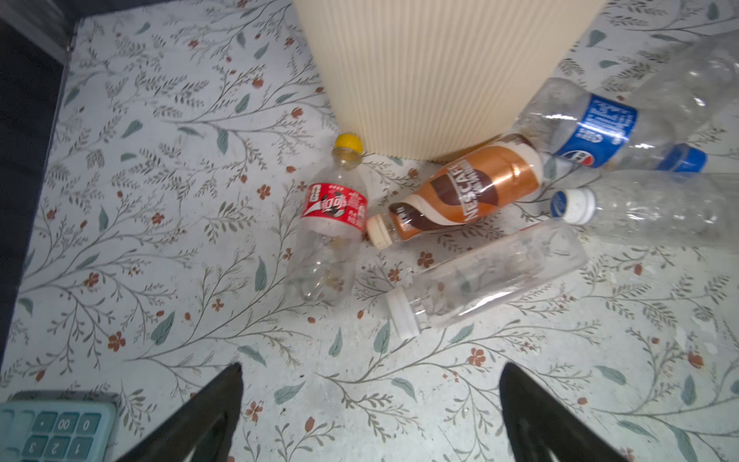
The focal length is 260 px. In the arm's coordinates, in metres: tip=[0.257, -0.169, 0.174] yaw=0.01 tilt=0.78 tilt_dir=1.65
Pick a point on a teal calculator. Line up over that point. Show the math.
Teal calculator: at (62, 430)
Spot straight below the gripper: (380, 344)
Error right in the picture ~ -0.289 m
Error up in the picture ~ -0.065 m
Picture right, in the arm's axes = (cos(yaw), sin(yaw)) = (cos(0.01), sin(0.01)) = (1.000, 0.010)
Picture up, in the arm's axes = (-sin(yaw), cos(yaw)) = (-0.010, 1.000)
Move = error right * picture right + error up * picture up = -0.289 * (1.000, 0.010) + (-0.065) * (-0.010, 1.000) = (-0.288, -0.068) m
New position = tip + move = (0.257, -0.169) + (-0.288, -0.068) = (-0.031, -0.237) m
Distance to move = sqrt((-0.288)**2 + (-0.068)**2) = 0.296 m
Lined up to begin with (within 0.02 m)? 0.296 >= 0.02, so no
